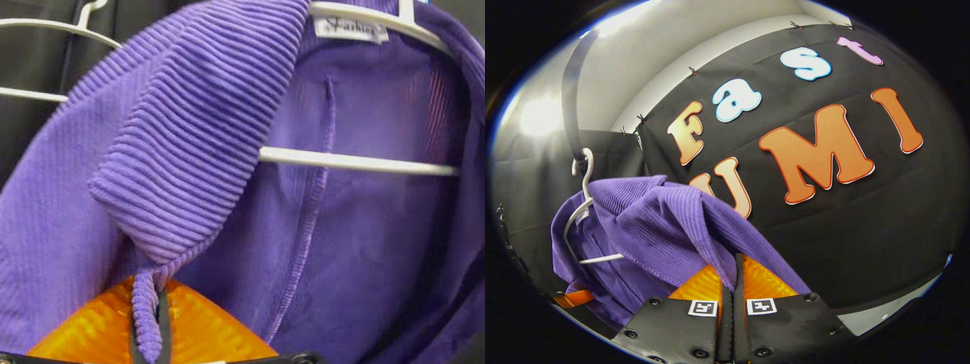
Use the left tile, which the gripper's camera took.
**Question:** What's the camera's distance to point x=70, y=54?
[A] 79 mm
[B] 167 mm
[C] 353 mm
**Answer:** [B]

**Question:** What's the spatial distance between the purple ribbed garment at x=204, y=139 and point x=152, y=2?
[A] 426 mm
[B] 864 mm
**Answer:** [A]

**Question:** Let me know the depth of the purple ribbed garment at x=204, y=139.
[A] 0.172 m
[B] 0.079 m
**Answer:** [B]

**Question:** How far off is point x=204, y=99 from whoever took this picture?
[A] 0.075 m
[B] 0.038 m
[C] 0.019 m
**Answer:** [A]

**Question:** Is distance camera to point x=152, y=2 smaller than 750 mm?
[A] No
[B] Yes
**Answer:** [B]

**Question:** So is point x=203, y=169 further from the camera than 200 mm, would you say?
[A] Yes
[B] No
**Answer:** [B]

